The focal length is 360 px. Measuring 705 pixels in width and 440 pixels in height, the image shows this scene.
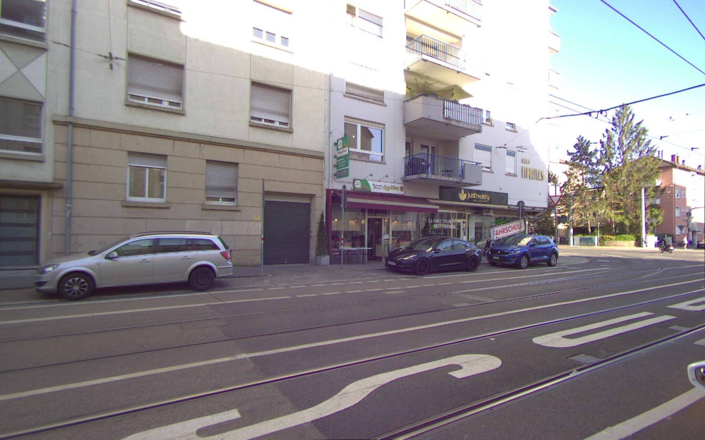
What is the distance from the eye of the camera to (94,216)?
11.6m

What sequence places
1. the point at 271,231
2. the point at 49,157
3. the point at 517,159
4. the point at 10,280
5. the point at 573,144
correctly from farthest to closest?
the point at 573,144
the point at 517,159
the point at 271,231
the point at 49,157
the point at 10,280

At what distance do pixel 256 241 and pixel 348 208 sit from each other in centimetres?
507

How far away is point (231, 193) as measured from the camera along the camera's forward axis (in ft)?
46.3

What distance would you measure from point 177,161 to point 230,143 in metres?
2.00

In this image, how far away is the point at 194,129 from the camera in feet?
43.5

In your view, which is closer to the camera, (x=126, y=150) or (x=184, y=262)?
(x=184, y=262)

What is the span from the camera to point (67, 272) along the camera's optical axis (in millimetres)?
8170

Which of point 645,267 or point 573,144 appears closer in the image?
point 645,267

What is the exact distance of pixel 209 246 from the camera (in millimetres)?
9985

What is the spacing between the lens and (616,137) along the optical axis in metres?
55.1

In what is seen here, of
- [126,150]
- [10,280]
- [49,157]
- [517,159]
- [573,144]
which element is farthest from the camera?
[573,144]

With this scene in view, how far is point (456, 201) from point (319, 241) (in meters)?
9.21

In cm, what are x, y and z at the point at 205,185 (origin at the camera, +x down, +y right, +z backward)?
(-136, -565, -1367)

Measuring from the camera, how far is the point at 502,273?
13.2 metres

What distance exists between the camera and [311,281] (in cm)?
1098

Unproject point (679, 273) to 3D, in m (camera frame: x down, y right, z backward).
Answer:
(1.77, 11.73, -13.09)

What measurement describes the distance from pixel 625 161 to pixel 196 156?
57.1 meters

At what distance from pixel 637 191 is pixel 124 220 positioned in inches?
2432

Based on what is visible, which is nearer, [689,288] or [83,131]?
[689,288]

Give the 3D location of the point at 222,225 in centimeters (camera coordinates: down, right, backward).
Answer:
(11, -504, -1374)

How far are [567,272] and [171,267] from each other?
13.1m

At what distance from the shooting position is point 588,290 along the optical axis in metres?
9.02
